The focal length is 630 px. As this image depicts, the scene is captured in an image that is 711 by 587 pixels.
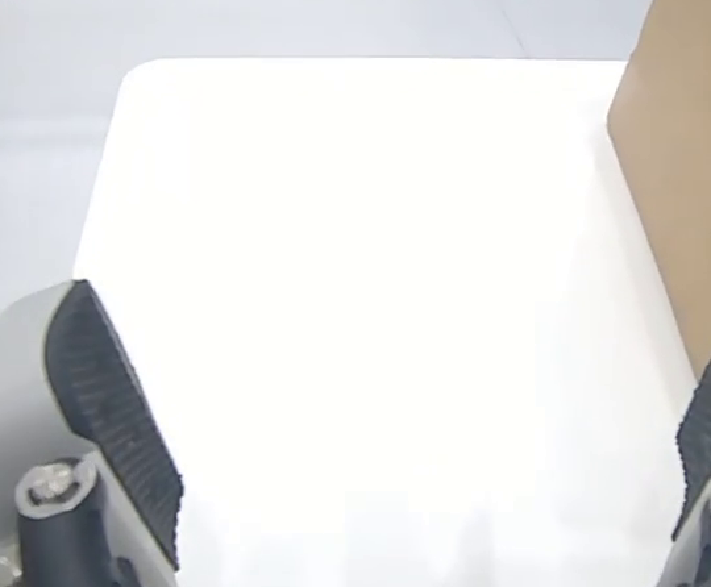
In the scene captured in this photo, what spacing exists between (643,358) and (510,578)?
0.440 ft

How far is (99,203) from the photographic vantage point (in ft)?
1.237

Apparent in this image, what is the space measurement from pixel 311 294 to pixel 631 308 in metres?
0.172

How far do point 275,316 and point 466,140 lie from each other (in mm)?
186

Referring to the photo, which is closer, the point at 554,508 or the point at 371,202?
the point at 554,508

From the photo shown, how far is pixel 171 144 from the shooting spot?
41.1cm

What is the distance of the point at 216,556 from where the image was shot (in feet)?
0.820

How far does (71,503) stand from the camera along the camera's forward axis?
0.255 feet

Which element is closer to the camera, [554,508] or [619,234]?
[554,508]

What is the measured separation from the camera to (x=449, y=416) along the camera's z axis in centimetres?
29.0

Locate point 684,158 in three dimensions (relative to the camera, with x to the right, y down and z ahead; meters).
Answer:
(0.172, -0.071, 0.319)

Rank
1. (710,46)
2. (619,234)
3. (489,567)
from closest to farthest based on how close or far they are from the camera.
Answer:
(489,567), (710,46), (619,234)

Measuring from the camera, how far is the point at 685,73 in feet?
1.037

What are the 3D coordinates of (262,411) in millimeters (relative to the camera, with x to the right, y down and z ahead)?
(-42, 54, 292)

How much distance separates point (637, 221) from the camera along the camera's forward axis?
1.218ft

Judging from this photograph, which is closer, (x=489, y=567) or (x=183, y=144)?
(x=489, y=567)

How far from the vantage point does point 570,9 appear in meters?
1.783

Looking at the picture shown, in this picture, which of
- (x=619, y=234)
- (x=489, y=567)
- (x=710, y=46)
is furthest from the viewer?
(x=619, y=234)

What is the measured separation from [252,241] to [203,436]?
120 mm

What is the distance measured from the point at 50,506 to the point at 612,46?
1.879 metres

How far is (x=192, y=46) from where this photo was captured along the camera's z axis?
1.612 meters

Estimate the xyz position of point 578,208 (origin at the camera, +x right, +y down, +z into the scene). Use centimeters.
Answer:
(13.7, -5.2, 37.8)

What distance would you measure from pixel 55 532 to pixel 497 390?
24.7 centimetres
